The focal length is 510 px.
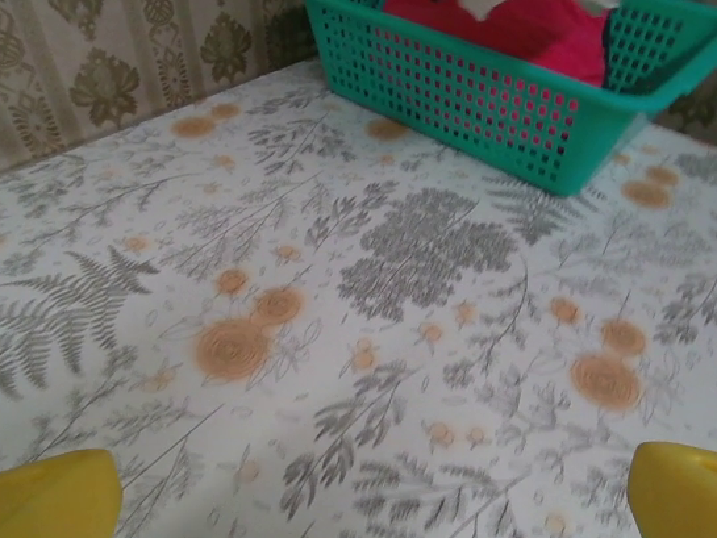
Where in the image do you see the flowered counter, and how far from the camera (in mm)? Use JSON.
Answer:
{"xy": [333, 295], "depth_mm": 337}

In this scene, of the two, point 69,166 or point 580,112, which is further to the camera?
point 69,166

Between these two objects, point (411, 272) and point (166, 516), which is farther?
point (411, 272)

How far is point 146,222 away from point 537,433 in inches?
11.89

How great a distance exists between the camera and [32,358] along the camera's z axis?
29.1cm

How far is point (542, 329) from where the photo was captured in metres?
0.323

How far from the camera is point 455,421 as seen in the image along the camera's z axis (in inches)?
10.78

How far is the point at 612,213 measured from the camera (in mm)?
415

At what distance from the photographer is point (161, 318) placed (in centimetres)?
31.7

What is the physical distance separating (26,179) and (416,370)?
0.348 m

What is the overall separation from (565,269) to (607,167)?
0.522 feet

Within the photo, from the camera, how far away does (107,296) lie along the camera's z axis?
12.89 inches

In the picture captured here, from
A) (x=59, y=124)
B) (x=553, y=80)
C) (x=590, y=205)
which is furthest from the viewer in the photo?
(x=59, y=124)

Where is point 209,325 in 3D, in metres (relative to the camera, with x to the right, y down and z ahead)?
(-0.091, 0.035, 0.314)

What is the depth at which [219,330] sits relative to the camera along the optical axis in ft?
1.022

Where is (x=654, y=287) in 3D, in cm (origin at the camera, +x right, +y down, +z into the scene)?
(20.8, 1.3, 35.5)

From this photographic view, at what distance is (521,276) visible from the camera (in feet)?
1.172

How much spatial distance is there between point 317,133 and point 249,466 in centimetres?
32.7
